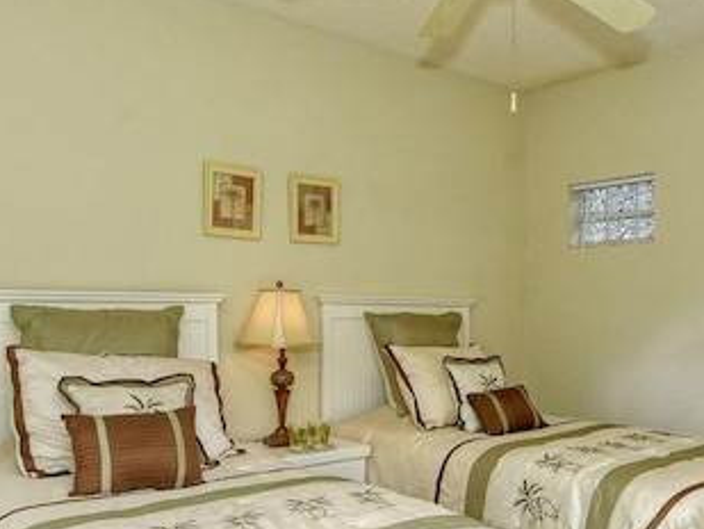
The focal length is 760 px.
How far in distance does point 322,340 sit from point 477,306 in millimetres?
1148

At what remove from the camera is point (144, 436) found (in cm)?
248

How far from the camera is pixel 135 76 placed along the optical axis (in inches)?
138

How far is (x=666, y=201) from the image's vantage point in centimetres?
411

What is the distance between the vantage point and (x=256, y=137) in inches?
152

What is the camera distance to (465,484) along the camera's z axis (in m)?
3.03

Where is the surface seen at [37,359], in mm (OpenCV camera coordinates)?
(-1059, 332, 2753)

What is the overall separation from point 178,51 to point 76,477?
202cm

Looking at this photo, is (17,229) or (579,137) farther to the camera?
(579,137)

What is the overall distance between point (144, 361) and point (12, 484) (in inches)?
23.7

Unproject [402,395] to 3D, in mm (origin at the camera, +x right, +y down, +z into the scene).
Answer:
(259, 660, 3784)

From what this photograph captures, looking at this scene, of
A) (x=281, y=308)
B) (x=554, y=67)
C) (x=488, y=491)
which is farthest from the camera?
(x=554, y=67)

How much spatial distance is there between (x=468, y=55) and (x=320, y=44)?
0.84m

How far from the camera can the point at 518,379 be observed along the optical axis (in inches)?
191

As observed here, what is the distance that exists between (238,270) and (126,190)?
0.62 m

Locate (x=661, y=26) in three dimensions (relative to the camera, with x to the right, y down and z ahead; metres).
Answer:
(1.56, -1.20, 3.77)

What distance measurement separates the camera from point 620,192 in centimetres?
447

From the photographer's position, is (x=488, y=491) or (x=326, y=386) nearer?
(x=488, y=491)

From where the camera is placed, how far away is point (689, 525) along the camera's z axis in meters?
2.37

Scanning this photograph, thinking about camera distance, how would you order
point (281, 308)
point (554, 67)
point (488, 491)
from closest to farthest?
point (488, 491), point (281, 308), point (554, 67)

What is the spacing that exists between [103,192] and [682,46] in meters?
3.01

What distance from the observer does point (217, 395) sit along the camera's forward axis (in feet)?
9.81
